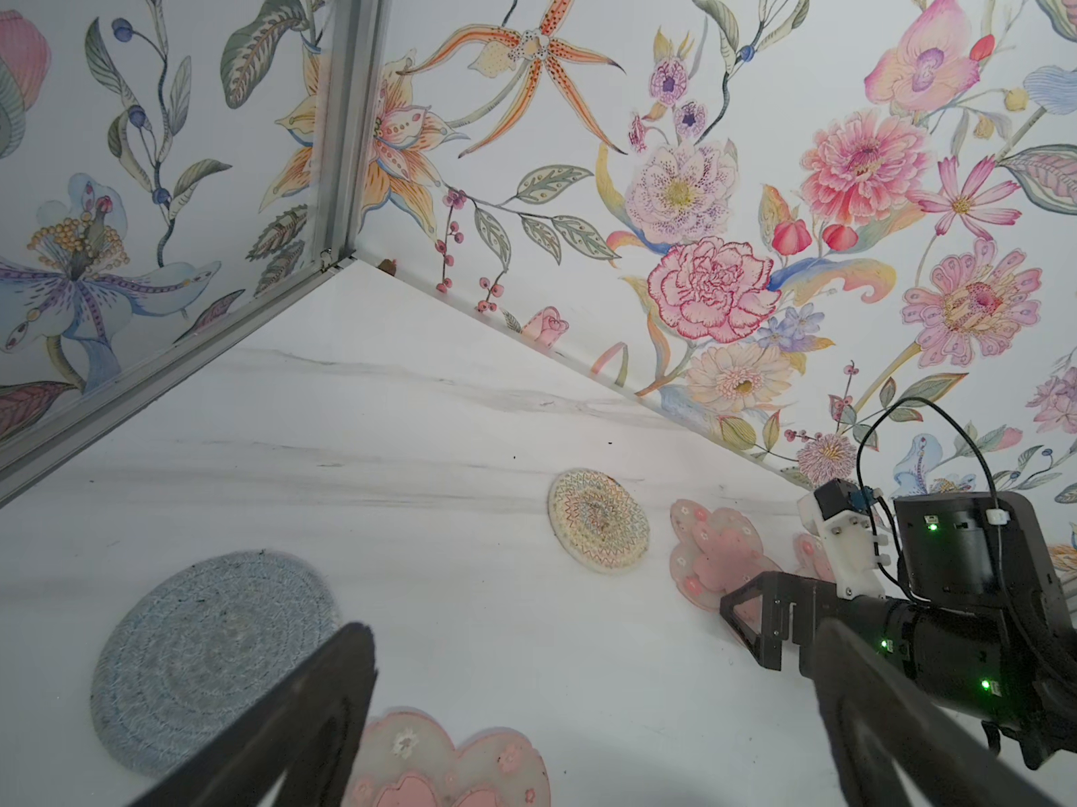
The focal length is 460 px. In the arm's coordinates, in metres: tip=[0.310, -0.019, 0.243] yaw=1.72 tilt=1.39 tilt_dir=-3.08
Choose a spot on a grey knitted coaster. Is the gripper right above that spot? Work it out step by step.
Grey knitted coaster: pixel (212, 660)
Spot straight below the gripper: below the image
Gap right in the image ≈ -0.115 m
Gap up in the image ≈ 0.069 m
Image right, in the arm's axes = (cos(yaw), sin(yaw)) = (cos(1.72), sin(1.72)) = (-0.149, 0.989)
Image up, in the arm's axes = (-sin(yaw), cos(yaw)) = (-0.989, -0.149)
Move = gap right × image right + gap up × image up = -0.115 × (-0.149, 0.989) + 0.069 × (-0.989, -0.149) = (-0.051, -0.124) m
New position = tip + move = (0.310, -0.019) + (-0.051, -0.124) = (0.259, -0.143) m
Distance to move = √((-0.051)² + (-0.124)²) = 0.134 m
Lined up (within 0.02 m)? 0.134 ≥ 0.02, so no
